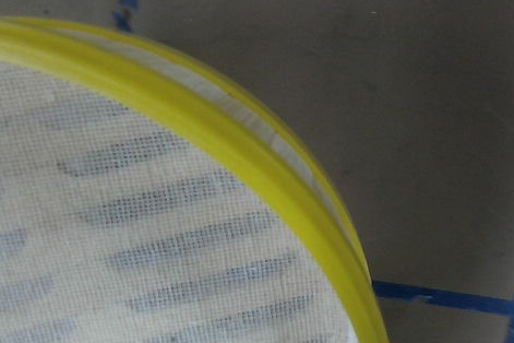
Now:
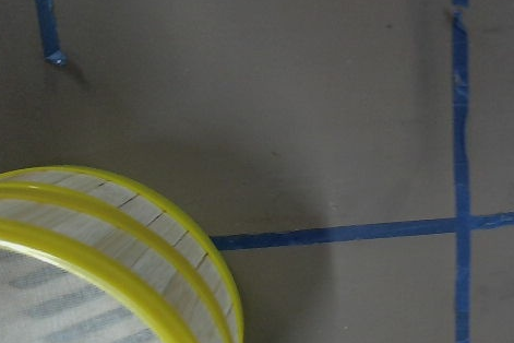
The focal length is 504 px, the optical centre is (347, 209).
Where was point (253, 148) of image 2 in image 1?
out of view
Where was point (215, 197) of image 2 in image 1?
out of view
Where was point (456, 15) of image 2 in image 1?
[124, 16]
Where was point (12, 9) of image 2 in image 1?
out of view
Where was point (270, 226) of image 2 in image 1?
out of view
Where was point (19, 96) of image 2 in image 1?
out of view
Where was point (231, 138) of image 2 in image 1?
out of view
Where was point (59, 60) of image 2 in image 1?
out of view
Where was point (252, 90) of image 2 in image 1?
out of view
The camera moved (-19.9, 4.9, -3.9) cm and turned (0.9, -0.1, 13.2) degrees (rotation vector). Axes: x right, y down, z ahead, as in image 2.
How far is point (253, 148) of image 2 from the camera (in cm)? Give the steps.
Same point in image 1: out of view, so can't triangulate
Depth by eye ≈ 31.4 cm
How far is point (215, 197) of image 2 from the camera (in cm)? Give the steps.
Same point in image 1: out of view, so can't triangulate
Depth by eye ≈ 32.0 cm
